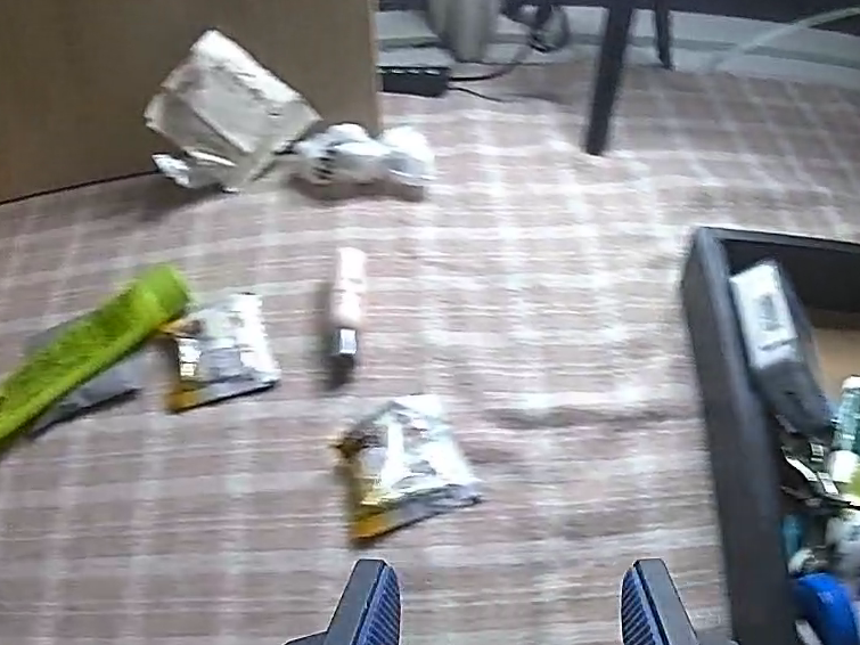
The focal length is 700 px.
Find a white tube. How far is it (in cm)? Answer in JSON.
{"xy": [347, 307], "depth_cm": 35.4}
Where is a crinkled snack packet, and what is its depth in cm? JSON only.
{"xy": [410, 466], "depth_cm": 32.2}
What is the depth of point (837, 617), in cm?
24.8
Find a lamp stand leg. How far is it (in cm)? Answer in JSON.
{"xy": [614, 55], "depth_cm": 42.6}
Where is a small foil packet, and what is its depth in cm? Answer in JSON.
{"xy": [222, 352], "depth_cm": 34.2}
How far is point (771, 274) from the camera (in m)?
0.318
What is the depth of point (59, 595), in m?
0.275
